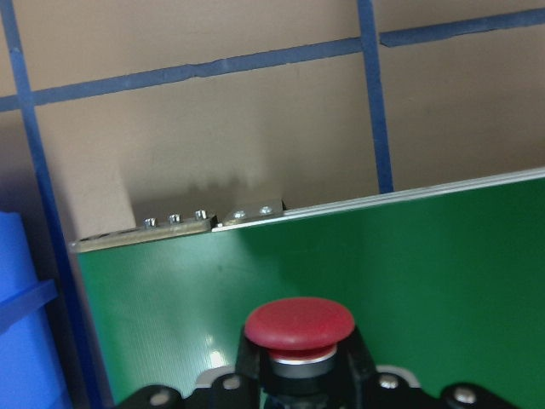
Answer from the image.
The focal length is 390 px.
**How far back from the lens is the spot at pixel (319, 300)?**
roughly 0.160 metres

**Find the depth of the spot at pixel (522, 282).**
roughly 0.218 metres

**How far from the camera would you say the spot at pixel (500, 25) is?**
roughly 0.260 metres

**Tell me how far into the scene the spot at pixel (212, 377) sits, measured from the camera.**
roughly 0.133 metres

**From this vantage point, how far off is the spot at pixel (324, 310)?**
roughly 0.149 metres

**I wonder if the spot at pixel (134, 169) is further away from the camera than the spot at pixel (477, 355).**
yes

